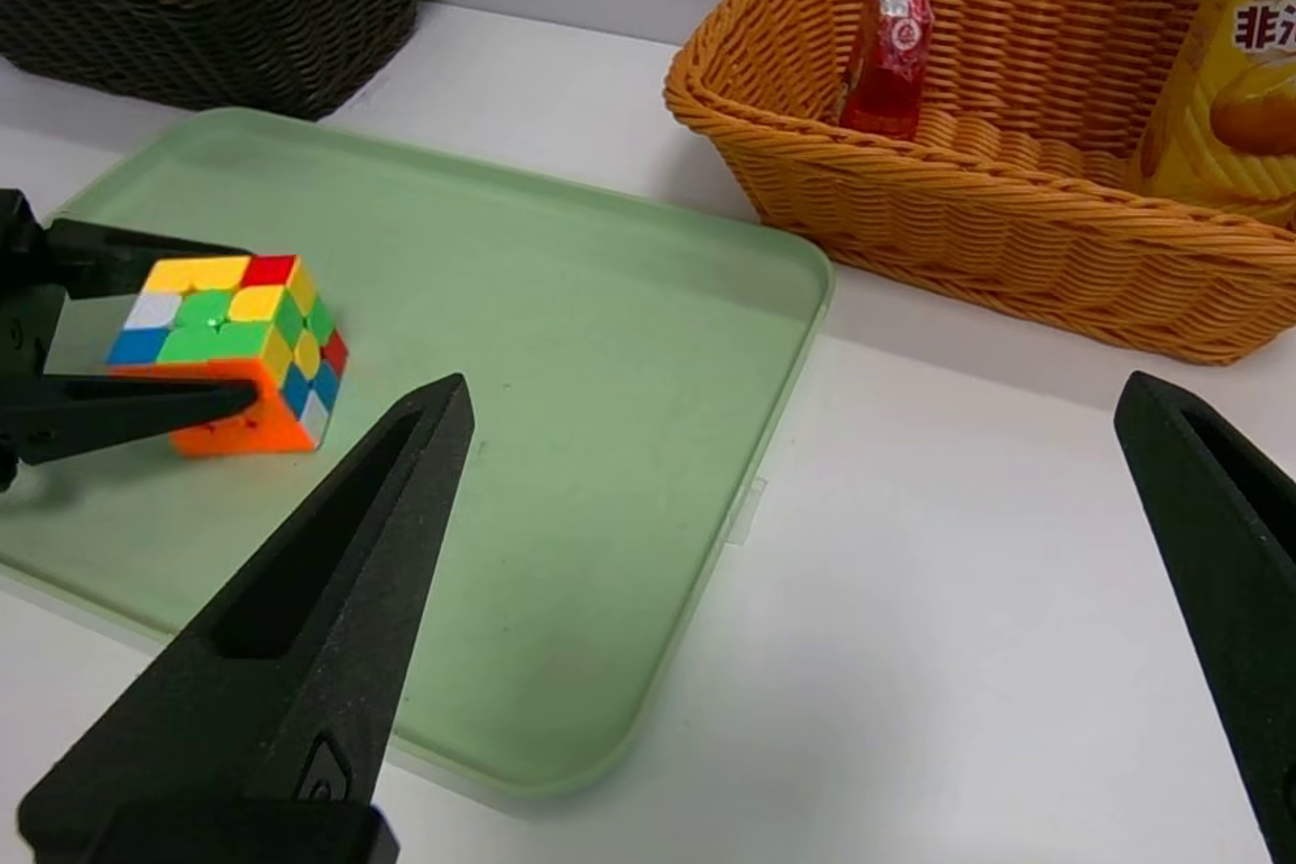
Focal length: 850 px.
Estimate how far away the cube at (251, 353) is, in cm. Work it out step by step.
Physical span ≈ 8.7 cm
Endpoints: (107, 360), (346, 350)
Span in pixels = √((346 − 107)² + (360 − 350)²) = 239 px
Distance = focal length × physical span / span in pixels = 850 × 8.7 / 239 = 30.9 cm
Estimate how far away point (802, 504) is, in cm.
32.8
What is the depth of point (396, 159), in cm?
46.8
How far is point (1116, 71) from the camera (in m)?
0.42
